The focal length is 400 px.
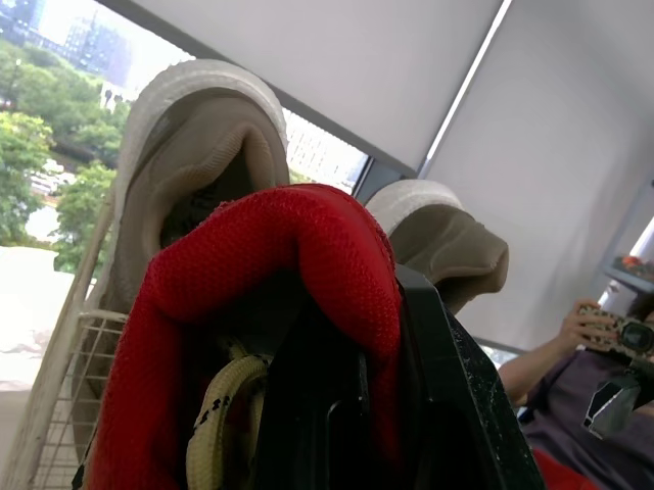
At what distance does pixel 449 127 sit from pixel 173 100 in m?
1.12

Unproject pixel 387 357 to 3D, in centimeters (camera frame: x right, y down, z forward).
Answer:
(0.9, 1.8, 6.3)

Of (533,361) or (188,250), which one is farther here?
(533,361)

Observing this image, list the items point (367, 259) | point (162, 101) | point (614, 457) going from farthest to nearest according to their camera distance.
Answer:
point (614, 457) > point (162, 101) > point (367, 259)

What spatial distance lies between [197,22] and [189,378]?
89.4 cm

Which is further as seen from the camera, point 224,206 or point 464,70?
point 464,70

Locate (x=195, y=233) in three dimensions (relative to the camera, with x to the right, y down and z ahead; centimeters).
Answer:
(-2.2, -0.2, 6.6)

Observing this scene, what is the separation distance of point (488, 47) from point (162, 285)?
4.291 ft

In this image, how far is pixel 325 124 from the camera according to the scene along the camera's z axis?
3.250ft

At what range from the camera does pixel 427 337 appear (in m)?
0.06

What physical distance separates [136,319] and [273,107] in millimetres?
147

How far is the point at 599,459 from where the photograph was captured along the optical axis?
2.954ft

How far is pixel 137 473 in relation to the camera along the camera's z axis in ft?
0.20

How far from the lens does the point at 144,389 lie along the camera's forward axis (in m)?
0.07

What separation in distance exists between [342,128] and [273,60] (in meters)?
0.23

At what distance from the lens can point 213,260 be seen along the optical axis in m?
0.07

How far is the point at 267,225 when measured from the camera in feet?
0.21

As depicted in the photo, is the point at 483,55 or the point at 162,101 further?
the point at 483,55

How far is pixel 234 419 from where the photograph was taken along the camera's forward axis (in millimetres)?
70

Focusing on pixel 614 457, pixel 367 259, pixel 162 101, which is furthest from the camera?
pixel 614 457

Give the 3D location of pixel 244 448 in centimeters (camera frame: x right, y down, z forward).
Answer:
(-1.5, 3.5, 6.9)

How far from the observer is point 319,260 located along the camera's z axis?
0.199 ft

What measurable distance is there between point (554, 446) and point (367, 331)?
3.729 feet
